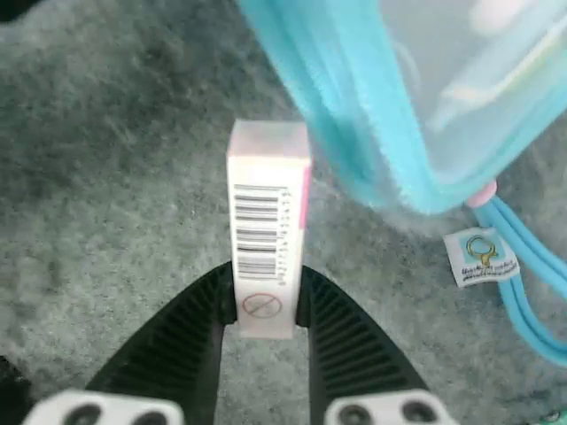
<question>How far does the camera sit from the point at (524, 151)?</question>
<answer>18.1 centimetres</answer>
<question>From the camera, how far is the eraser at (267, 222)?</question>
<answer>10.2 centimetres</answer>
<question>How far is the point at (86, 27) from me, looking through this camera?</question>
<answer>16.1 centimetres</answer>
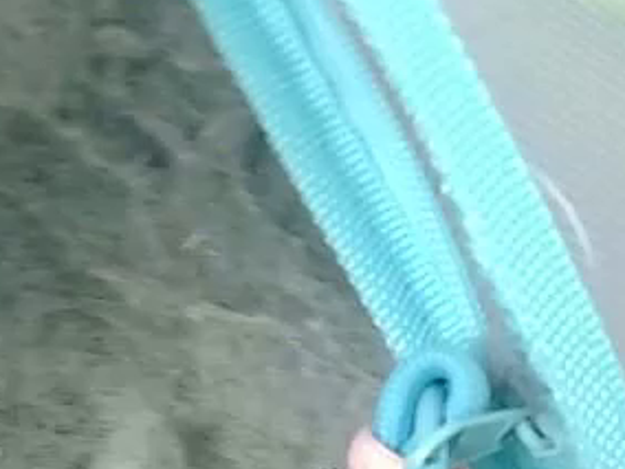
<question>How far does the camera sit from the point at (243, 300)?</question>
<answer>22.2 centimetres</answer>
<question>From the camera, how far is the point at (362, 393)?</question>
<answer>21.8 centimetres</answer>
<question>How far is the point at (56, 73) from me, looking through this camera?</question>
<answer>23.2 centimetres</answer>
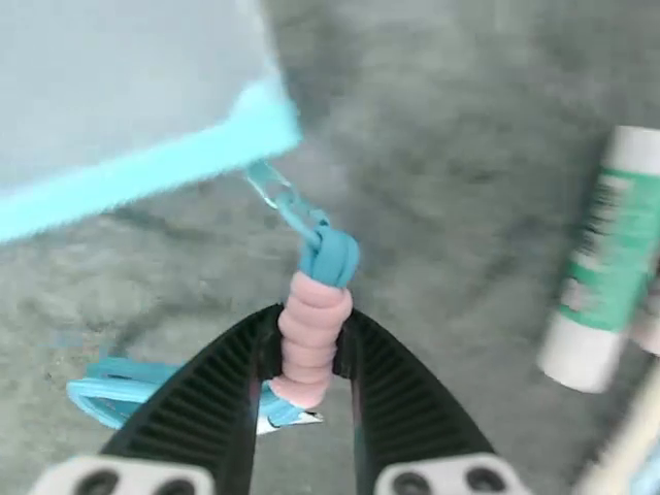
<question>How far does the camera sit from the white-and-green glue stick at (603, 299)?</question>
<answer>14.3 centimetres</answer>
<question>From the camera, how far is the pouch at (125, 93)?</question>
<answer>14.0 centimetres</answer>
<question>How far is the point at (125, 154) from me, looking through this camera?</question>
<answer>14.6 centimetres</answer>
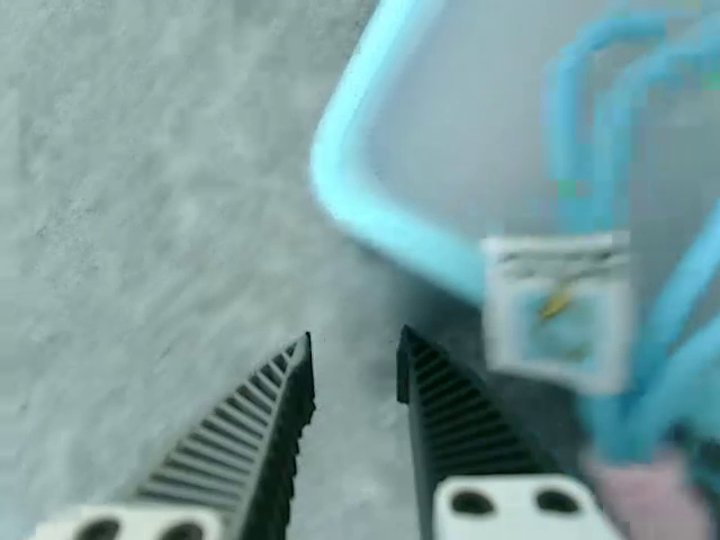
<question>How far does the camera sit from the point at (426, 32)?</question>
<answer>15.3 centimetres</answer>
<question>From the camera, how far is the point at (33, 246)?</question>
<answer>21.7 centimetres</answer>
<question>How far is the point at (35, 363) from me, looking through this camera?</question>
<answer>21.0 centimetres</answer>
